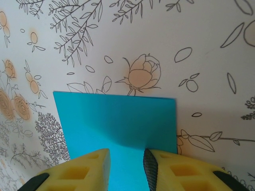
1. What's the lateral misalignment of the sheet at <119, 119> relative to the jaws?
left 0.7 cm
2. How much does the wrist need to advance for the fingertips to be even with the sheet at <119, 119>?
1.0 cm
